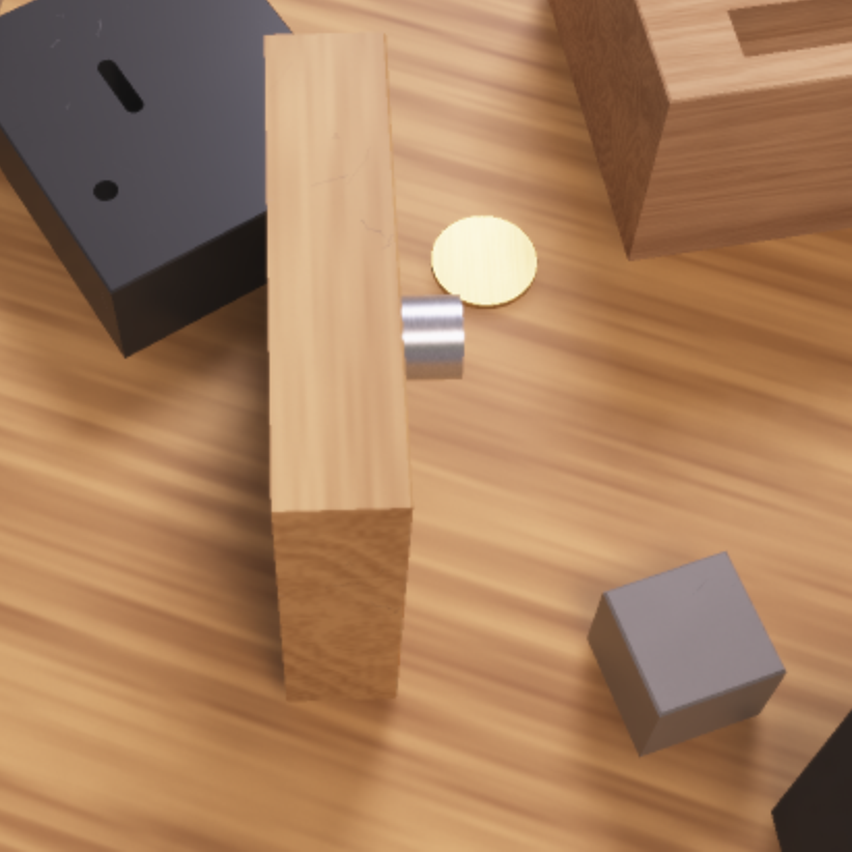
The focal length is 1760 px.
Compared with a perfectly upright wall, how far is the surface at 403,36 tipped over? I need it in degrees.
90°.
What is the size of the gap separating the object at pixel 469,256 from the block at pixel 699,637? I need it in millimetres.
82 millimetres.
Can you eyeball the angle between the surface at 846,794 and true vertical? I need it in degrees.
0°.
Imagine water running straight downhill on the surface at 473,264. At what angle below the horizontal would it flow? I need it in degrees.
0°.
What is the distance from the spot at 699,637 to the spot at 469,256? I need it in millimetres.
114 millimetres.
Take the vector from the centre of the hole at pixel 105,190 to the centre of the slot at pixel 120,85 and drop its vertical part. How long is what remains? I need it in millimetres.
29 millimetres.
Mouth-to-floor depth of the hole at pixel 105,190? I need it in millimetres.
7 millimetres.
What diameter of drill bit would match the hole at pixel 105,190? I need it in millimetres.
6 millimetres.
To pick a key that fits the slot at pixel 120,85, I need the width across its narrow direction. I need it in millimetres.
5 millimetres.
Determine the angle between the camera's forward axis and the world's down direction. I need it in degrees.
27°.
